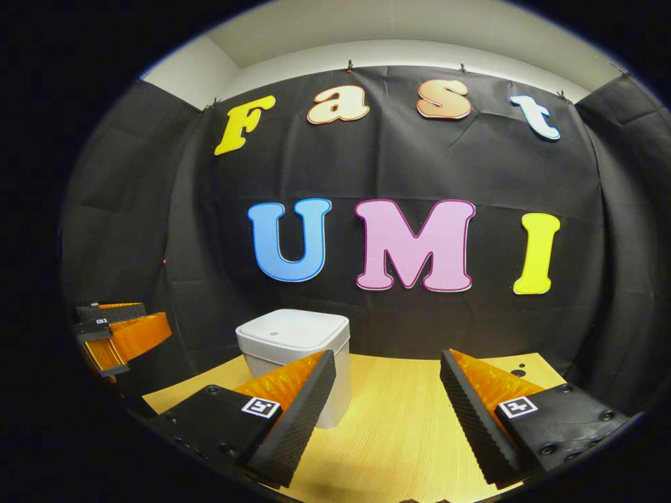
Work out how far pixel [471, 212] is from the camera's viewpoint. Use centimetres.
approx. 55.5 cm
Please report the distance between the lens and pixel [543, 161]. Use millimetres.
approx. 450 mm
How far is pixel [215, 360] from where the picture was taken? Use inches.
approx. 33.2 in
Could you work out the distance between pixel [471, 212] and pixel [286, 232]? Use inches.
approx. 23.9 in
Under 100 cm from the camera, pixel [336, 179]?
yes
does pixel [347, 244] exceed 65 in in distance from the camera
no
